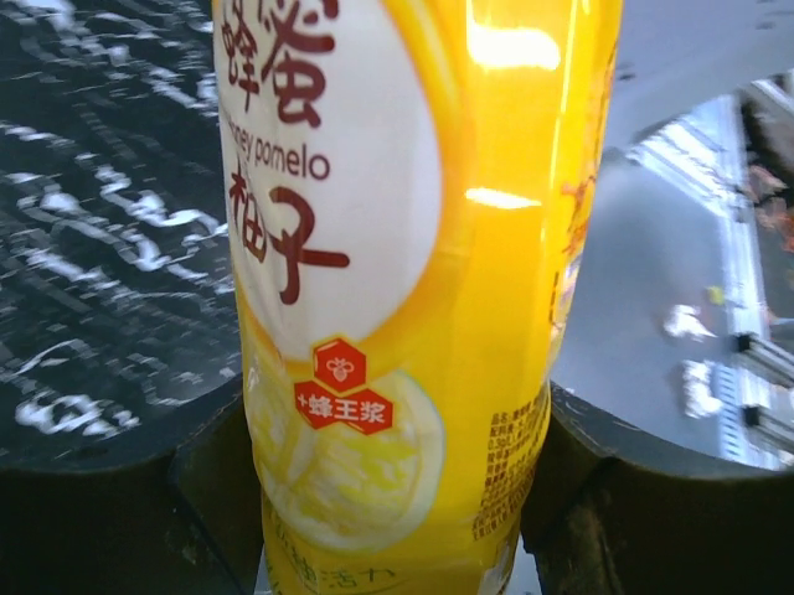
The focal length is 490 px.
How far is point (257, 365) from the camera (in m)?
0.08
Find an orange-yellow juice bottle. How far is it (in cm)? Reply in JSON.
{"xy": [412, 141], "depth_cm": 5.8}
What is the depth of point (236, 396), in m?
0.11
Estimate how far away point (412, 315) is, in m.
0.07
